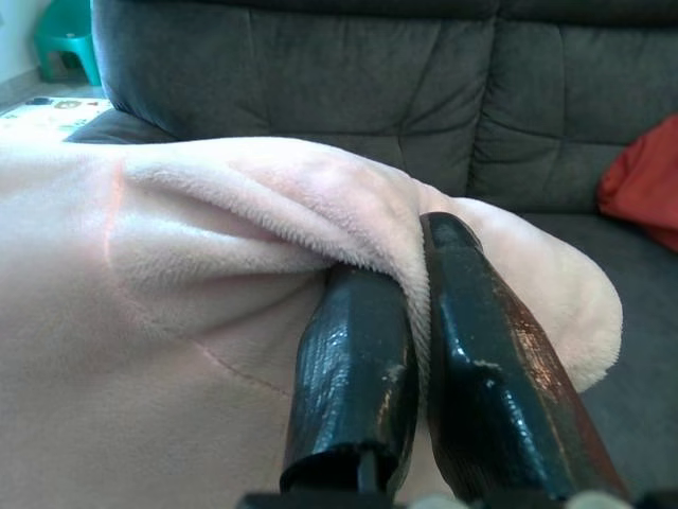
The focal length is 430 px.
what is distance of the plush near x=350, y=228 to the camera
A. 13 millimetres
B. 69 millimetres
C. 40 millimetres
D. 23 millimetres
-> B. 69 millimetres
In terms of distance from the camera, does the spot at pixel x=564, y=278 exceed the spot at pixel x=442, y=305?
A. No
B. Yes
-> B. Yes
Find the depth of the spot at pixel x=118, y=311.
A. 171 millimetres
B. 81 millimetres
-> B. 81 millimetres
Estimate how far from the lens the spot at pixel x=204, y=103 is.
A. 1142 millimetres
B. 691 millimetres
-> B. 691 millimetres
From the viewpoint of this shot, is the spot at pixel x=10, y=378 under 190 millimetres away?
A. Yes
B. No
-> A. Yes
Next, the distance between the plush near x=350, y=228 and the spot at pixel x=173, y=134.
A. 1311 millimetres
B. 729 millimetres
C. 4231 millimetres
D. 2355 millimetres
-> B. 729 millimetres
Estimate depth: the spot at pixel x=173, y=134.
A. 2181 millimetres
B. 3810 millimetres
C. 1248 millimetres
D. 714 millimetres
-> D. 714 millimetres
